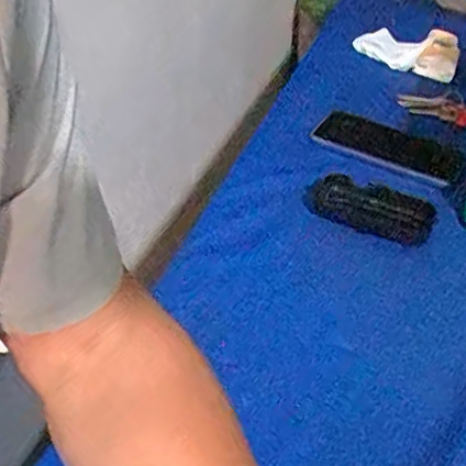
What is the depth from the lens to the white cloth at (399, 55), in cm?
89.1
